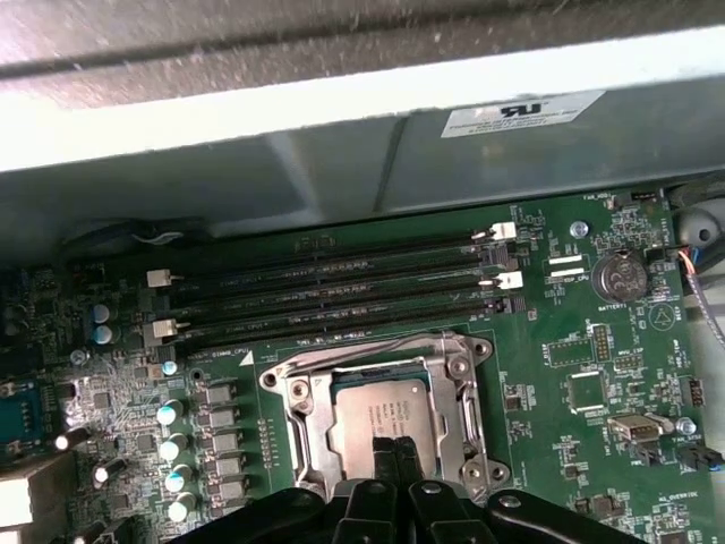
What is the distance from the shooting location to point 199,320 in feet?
0.640

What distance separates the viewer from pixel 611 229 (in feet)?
0.667

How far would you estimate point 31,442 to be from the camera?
0.629ft

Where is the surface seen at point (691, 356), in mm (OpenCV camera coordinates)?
(151, 36, 203)

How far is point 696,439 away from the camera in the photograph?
0.201 metres

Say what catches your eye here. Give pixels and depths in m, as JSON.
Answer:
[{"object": "locking lever", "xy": [351, 346], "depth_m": 0.197}, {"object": "cpu cover", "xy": [297, 422], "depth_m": 0.193}]

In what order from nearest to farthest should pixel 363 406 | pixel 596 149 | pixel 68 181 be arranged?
pixel 68 181 → pixel 596 149 → pixel 363 406

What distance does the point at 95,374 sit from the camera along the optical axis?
7.76 inches

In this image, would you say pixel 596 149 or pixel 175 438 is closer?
pixel 596 149

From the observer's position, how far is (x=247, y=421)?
0.197 m

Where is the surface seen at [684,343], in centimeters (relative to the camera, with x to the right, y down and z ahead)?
(14.7, 3.0, 20.3)

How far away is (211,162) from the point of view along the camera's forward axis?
11.4cm

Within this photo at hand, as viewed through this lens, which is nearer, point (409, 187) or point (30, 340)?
point (409, 187)

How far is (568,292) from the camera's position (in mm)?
202

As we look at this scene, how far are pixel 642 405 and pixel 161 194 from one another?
0.710ft

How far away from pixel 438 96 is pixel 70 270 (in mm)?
203

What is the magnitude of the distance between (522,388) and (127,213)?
0.174m

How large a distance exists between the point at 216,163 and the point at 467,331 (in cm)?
13.1
